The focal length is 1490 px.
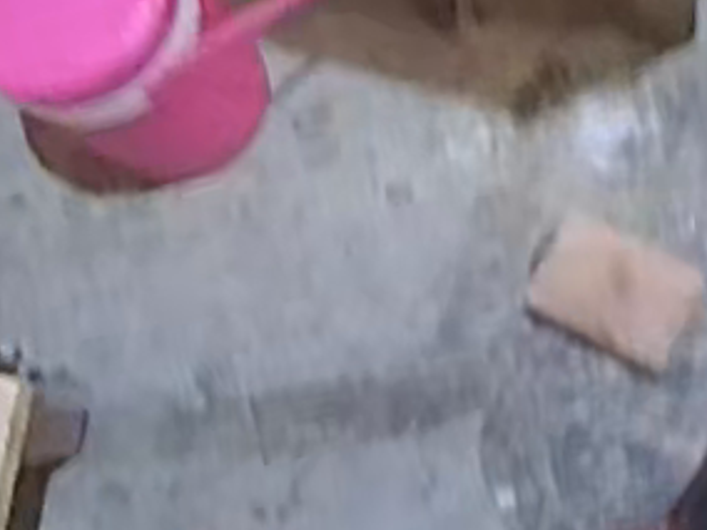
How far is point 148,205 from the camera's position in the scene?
0.904 meters

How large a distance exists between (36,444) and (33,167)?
6.40 inches

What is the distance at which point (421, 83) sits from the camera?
88.7 centimetres

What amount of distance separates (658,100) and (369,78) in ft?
0.562

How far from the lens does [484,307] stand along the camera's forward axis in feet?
2.801

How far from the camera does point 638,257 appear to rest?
795mm

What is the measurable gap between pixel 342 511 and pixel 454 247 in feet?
0.535

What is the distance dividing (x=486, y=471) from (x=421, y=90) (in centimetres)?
22.6

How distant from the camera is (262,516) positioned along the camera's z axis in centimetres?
86.7

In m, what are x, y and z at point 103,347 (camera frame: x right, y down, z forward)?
(-0.142, 0.048, 0.906)

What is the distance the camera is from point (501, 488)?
0.837 meters

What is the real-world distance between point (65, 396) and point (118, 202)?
0.116m

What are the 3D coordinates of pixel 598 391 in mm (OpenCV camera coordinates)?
(138, 72, 834)

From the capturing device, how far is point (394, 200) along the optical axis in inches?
34.40

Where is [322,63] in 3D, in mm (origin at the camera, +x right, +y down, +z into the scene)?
(-16, -119, 903)

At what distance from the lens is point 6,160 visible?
3.056 feet

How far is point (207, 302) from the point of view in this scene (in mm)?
894
